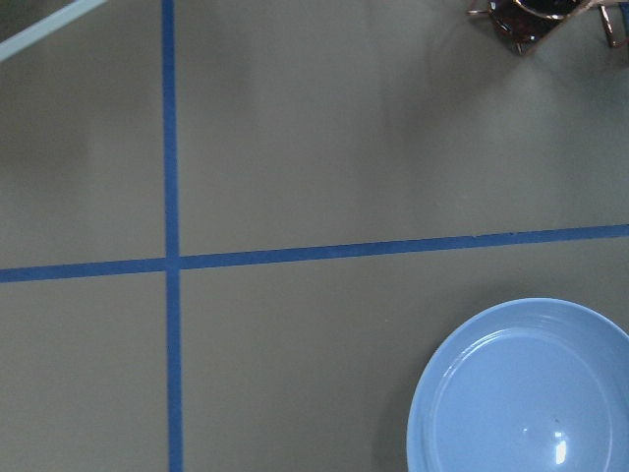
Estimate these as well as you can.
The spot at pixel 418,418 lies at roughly 13 inches from the camera.
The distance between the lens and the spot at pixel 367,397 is 14 inches.
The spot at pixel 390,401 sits 14 inches from the camera.
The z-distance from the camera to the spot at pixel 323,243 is 15 inches.
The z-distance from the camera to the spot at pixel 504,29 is 16 inches.
